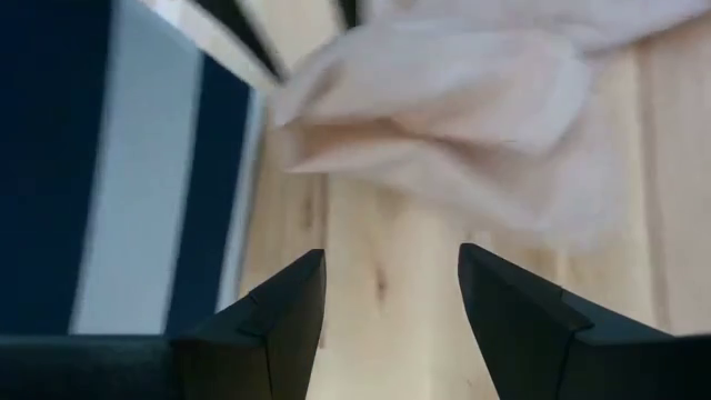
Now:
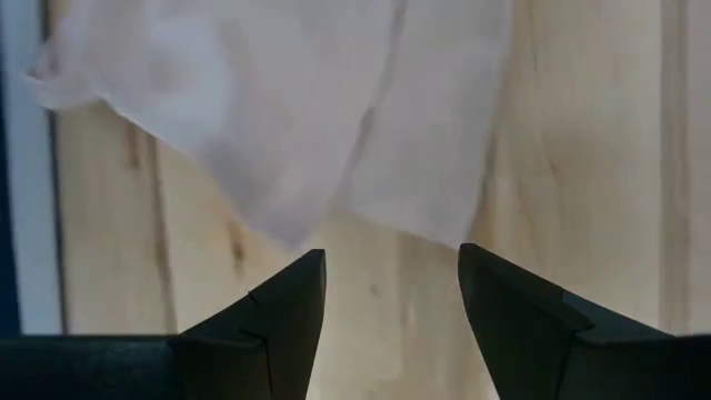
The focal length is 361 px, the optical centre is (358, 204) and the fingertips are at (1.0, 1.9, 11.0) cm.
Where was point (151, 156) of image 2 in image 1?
[322, 218]
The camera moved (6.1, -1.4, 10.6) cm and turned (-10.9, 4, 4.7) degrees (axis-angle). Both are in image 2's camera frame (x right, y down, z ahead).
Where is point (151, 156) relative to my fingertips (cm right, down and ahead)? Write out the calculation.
Same point in image 1: (322, 218)
Lens distortion: small
Corrected for the turn = (322, 218) rotated by (10.9, -4, -4.7) degrees = (294, 153)
Parallax in x = 294 - 151 = 143 px
Pixels from centre = 294 - 358 = -64 px
Depth = (focal length * move right - pixels from centre * move ahead) / parallax = (361 * 6.1 - (-64) * 10.6) / 143 = (2202.1 - (-678.4)) / 143 = 2880.5 / 143 = 20.1 cm
Right of the camera = (x - centre x) * depth / focal length = (151 - 358) * 20.1 / 361 = -11.5 cm
Down from the camera = (y - centre y) * depth / focal length = (156 - 204) * 20.1 / 361 = -2.7 cm
From the fingertips = (right, down, depth) - fingertips = (-11.5, -2.7, 20.1) - (1.0, 1.9, 11.0) = (-12.5, -4.6, 9.1) cm
Between the fingers? no
